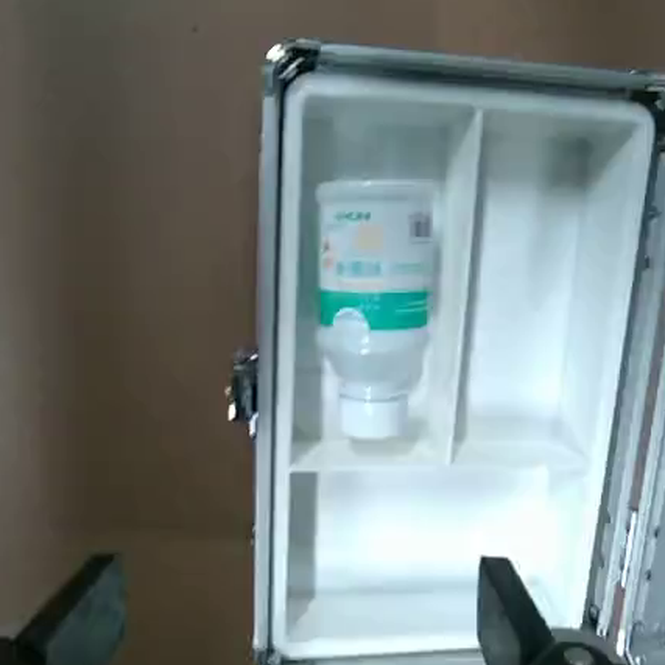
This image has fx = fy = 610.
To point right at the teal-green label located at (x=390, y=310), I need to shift 0.03 m right and 0.06 m up.
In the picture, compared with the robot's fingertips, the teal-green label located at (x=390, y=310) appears higher.
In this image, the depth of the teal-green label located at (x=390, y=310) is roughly 0.22 m.
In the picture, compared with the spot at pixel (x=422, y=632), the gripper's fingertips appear higher.
